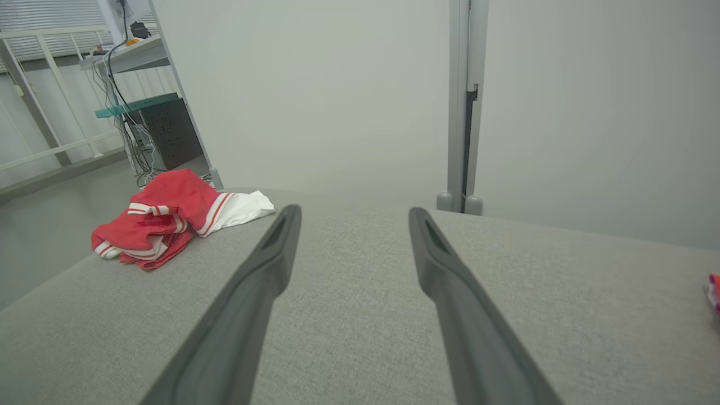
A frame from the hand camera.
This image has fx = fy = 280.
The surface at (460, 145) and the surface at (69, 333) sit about 70.9cm from each other.
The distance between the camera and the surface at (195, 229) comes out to 40.0cm.
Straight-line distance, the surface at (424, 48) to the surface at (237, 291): 63.2cm.
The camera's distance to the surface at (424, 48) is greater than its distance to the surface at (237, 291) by 50.5cm.
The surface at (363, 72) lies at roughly 66.0cm from the camera.
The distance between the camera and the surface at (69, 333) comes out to 28.3cm.
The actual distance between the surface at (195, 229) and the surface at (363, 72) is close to 50.2cm.
